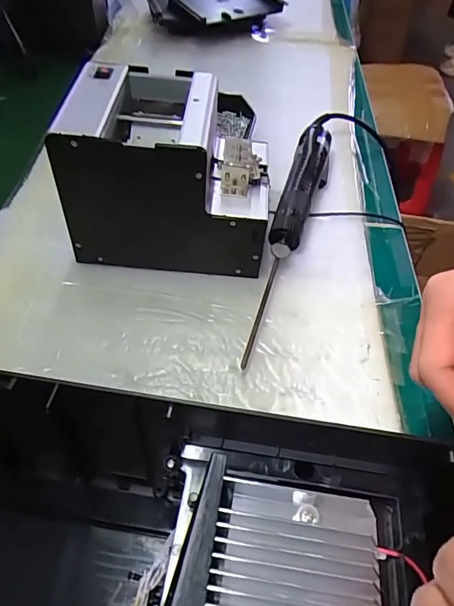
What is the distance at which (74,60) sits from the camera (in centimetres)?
77.2

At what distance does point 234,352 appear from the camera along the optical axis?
398 mm

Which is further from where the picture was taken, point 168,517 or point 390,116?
point 390,116

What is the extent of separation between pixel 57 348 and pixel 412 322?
32.5 cm

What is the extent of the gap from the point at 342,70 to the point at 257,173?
475mm

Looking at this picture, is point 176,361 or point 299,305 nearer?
point 176,361

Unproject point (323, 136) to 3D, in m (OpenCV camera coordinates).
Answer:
(0.116, -0.200, 0.553)

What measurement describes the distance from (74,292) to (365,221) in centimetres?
32.6

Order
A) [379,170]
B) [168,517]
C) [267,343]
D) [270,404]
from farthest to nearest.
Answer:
[379,170], [267,343], [270,404], [168,517]

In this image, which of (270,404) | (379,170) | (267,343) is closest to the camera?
(270,404)

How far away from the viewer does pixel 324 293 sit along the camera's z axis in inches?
17.50

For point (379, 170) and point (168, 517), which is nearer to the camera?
point (168, 517)

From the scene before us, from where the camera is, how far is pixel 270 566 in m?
0.213

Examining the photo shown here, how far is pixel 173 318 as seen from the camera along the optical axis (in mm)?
420

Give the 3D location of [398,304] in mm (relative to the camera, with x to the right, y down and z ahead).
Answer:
(168, 1, 451)

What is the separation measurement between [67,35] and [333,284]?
1.938 ft

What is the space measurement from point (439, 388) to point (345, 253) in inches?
10.78

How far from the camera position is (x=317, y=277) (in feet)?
1.506

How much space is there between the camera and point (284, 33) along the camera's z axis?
0.839 meters

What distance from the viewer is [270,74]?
783 millimetres

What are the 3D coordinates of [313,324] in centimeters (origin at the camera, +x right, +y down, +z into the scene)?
(7.9, 1.9, 42.2)

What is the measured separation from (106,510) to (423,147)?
4.504 ft

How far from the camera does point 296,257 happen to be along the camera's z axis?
476 mm
